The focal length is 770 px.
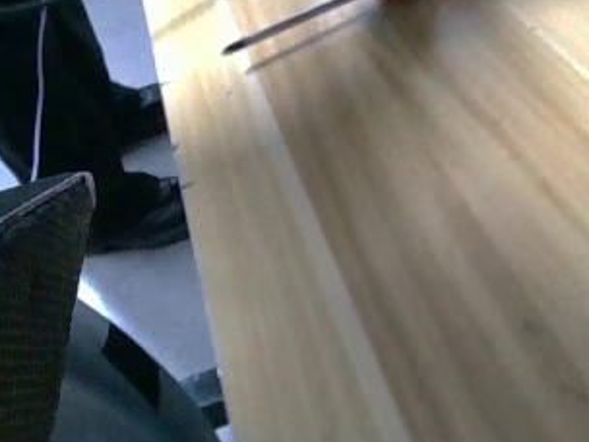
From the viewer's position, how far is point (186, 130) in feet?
1.293

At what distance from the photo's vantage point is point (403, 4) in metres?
0.421

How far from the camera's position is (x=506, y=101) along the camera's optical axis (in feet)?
1.123

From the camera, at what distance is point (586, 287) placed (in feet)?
0.862

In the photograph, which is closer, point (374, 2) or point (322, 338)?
point (322, 338)

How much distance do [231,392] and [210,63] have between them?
222 millimetres

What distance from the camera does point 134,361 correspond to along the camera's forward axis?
1.526ft

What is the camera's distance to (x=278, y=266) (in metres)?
0.309

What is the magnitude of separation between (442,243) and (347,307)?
0.146 ft

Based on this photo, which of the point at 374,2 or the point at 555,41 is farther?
the point at 374,2

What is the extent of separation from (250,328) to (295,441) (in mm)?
51

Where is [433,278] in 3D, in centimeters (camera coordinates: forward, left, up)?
(28.3, -5.0, -2.0)

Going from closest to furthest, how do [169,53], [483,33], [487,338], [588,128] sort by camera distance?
1. [487,338]
2. [588,128]
3. [483,33]
4. [169,53]

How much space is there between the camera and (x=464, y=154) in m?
0.326

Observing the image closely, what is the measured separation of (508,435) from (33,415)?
0.183m

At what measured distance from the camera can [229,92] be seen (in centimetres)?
40.9

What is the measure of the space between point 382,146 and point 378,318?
95 millimetres

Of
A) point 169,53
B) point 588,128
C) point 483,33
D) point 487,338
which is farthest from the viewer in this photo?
point 169,53

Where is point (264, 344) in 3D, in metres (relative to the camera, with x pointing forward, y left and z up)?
(0.284, 0.011, -0.044)

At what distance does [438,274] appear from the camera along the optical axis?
0.931 feet

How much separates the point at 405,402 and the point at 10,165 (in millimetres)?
917

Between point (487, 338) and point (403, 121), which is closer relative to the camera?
point (487, 338)

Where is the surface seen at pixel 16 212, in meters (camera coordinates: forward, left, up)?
(0.082, 0.030, 0.001)
